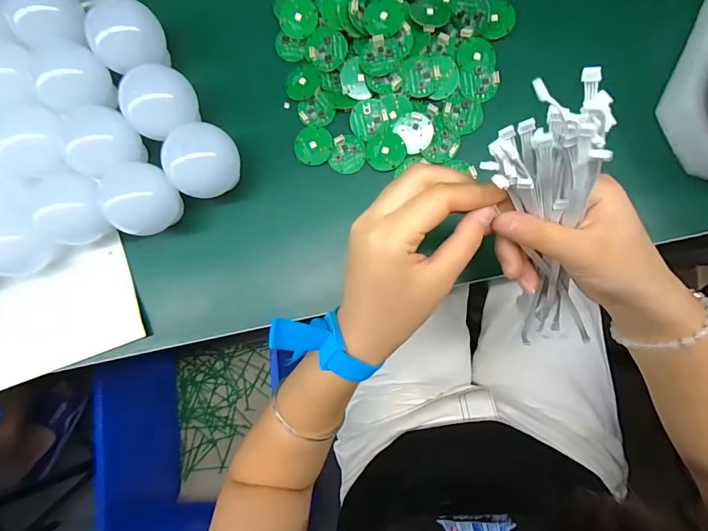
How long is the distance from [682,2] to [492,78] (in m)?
0.174

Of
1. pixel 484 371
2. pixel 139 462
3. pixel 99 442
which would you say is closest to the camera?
pixel 484 371

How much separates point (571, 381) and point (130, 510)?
0.943 m

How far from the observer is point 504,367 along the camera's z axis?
0.521m

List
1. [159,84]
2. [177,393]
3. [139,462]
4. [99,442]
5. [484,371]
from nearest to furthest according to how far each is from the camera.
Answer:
[159,84], [484,371], [99,442], [139,462], [177,393]

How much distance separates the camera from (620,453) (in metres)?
0.475

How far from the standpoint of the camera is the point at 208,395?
3.563 feet

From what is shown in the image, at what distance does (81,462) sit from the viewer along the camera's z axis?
41.26 inches

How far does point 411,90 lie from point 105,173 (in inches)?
10.67

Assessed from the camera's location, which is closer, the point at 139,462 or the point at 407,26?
the point at 407,26

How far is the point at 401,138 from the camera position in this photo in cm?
35.6

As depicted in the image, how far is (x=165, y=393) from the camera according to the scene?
40.64 inches

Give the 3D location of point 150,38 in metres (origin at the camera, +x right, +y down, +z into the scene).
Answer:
(-0.178, -0.199, 0.350)

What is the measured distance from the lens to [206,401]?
1084mm

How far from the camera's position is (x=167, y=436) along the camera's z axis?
3.324ft

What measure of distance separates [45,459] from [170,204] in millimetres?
948

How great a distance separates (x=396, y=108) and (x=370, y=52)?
0.171 ft

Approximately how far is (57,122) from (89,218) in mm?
84

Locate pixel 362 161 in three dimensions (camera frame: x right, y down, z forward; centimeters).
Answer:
(0.8, -9.4, 36.0)

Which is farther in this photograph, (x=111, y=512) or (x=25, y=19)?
(x=111, y=512)

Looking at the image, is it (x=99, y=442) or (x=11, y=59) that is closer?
(x=11, y=59)

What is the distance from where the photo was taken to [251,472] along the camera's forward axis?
1.065 ft

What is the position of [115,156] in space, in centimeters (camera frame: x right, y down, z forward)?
(-20.3, -9.3, 34.1)
